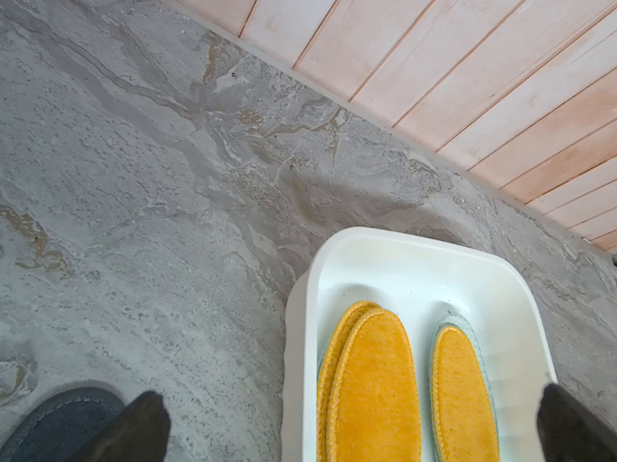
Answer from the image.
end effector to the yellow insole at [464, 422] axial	0.134 m
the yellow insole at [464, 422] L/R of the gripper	right
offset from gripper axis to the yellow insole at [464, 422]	0.092 m right, 0.211 m down
